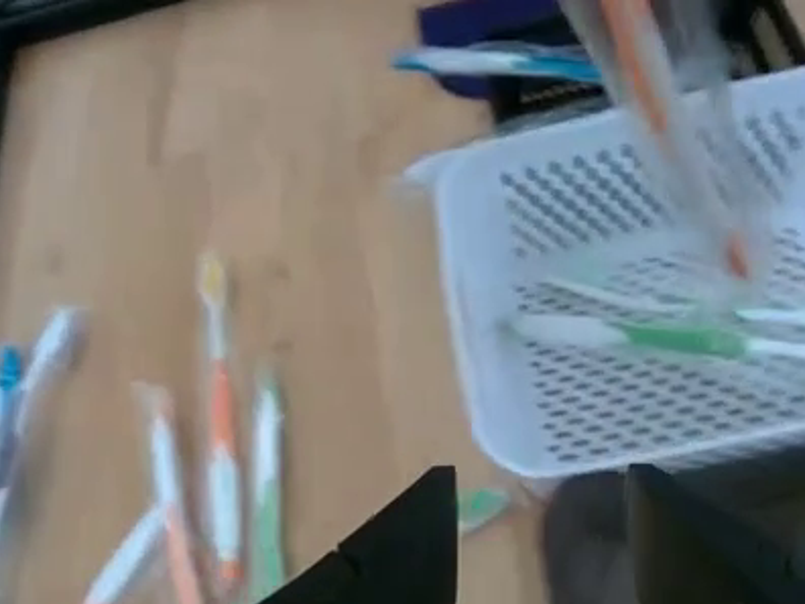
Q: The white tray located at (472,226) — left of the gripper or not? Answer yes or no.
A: Yes
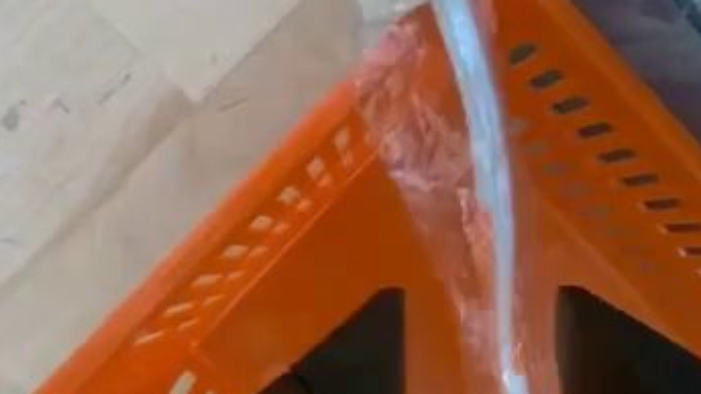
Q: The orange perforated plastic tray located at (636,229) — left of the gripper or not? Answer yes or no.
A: No
